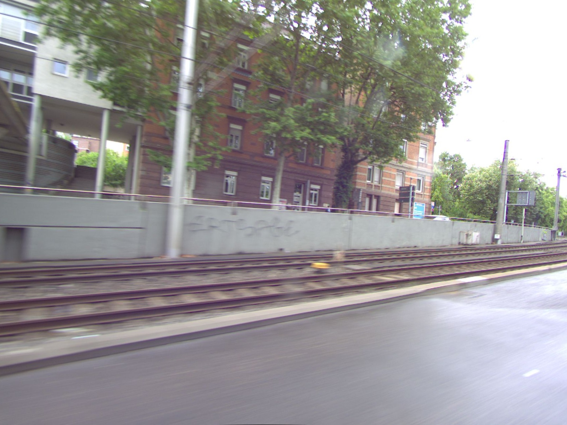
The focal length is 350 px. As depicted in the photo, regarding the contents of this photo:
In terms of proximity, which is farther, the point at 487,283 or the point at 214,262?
the point at 214,262

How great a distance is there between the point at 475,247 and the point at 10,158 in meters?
29.5

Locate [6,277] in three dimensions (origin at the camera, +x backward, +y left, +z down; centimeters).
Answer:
(-784, 649, 147)

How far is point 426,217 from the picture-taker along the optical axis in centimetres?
2172

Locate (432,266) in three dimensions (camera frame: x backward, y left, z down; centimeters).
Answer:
(-1218, -505, 177)

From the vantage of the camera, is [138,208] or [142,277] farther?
[138,208]

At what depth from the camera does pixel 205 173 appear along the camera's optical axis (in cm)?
2842

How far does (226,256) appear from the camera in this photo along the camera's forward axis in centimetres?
1144

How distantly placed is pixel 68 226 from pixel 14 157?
59.7 feet

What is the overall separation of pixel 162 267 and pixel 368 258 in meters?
7.42

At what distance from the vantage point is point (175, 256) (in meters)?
11.3

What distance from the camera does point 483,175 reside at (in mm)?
63058

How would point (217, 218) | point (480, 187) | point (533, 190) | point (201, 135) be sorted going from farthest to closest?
point (533, 190) > point (480, 187) > point (201, 135) > point (217, 218)

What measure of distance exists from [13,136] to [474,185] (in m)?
65.1

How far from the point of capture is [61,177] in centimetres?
2684

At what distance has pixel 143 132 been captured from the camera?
2605 centimetres

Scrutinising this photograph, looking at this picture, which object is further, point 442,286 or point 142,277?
point 142,277

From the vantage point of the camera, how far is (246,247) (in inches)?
547

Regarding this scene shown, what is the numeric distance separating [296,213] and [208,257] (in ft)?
16.5

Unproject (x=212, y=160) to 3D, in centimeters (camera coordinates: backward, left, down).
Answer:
(-2879, 592, -413)

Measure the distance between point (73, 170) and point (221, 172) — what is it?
13.6m

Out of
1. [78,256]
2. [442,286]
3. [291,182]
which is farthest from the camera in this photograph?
[291,182]

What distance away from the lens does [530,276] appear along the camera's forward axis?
9353 mm
